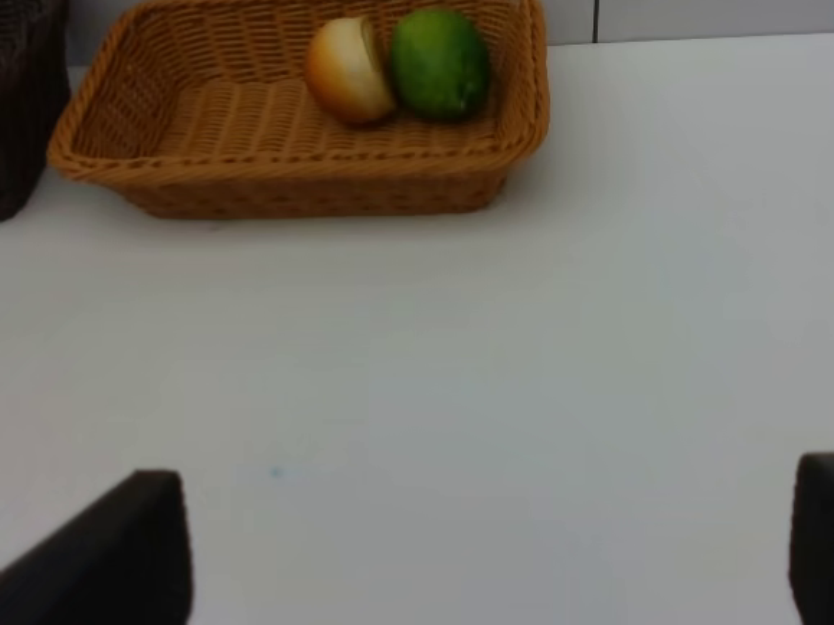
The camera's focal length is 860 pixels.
Q: What is the lateral distance, with direction, from the gripper tips to the green fruit?
A: Left 1.4 centimeters.
Q: Please estimate how far the green fruit lies ahead of the gripper tips along its pointing axis.
A: About 43.6 centimeters.
Q: Looking through the gripper camera, what's the vertical distance between the gripper's aim line and the green fruit?
A: Up 0.2 centimeters.
